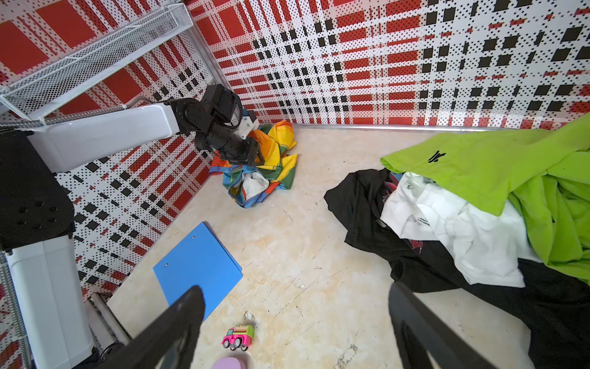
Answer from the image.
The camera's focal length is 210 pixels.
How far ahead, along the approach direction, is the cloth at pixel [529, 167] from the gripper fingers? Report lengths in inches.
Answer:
6.4 inches
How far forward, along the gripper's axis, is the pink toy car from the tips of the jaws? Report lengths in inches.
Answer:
5.9 inches
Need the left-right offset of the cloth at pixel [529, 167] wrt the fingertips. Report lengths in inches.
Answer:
Right by 11.0 inches
